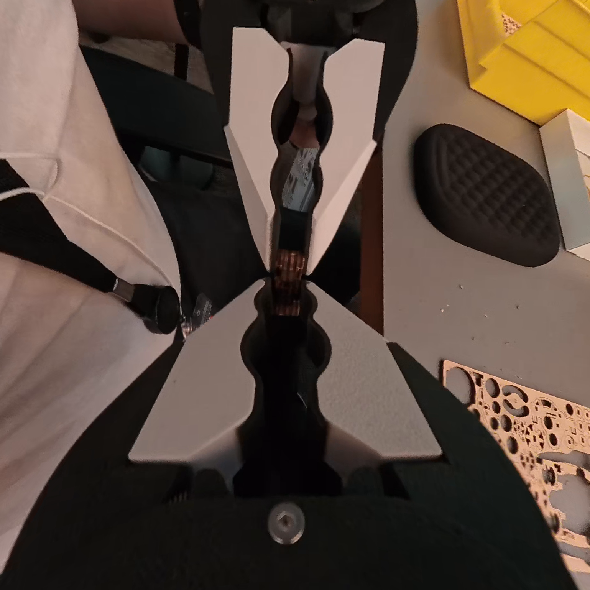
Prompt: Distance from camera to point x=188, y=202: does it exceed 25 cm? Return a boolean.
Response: True

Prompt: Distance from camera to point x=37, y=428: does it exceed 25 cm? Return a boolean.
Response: False

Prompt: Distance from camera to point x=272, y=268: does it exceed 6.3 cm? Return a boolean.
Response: True

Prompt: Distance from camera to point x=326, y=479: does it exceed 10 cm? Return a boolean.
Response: True

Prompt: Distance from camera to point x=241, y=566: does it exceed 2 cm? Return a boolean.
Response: True

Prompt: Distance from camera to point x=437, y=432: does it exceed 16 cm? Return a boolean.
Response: False

